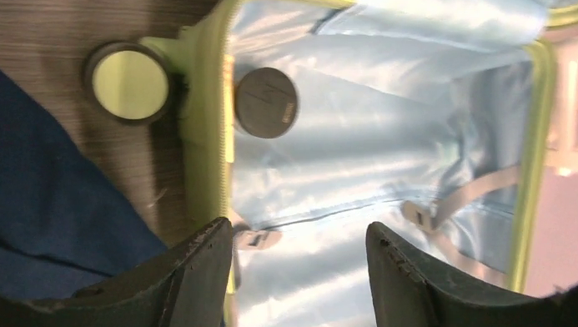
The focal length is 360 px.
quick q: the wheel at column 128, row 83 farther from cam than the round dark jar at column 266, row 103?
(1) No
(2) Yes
1
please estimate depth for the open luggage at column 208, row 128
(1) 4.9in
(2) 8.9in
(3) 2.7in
2
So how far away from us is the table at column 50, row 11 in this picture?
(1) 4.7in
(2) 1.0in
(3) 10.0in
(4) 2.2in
3
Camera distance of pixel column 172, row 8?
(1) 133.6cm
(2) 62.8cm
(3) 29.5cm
3
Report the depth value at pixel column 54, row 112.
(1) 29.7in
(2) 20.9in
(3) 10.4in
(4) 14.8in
3
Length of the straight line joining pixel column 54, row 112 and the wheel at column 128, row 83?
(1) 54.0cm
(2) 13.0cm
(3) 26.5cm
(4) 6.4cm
4
